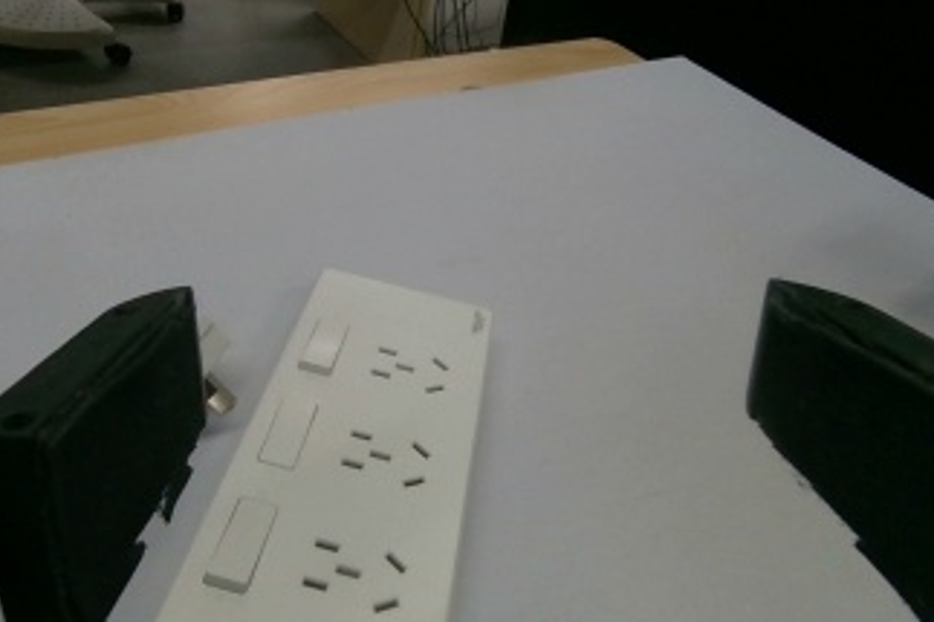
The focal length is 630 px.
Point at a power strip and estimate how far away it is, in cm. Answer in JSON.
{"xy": [328, 539], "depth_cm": 20.6}
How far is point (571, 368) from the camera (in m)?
0.311
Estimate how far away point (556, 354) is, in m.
0.317
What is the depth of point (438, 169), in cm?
42.6
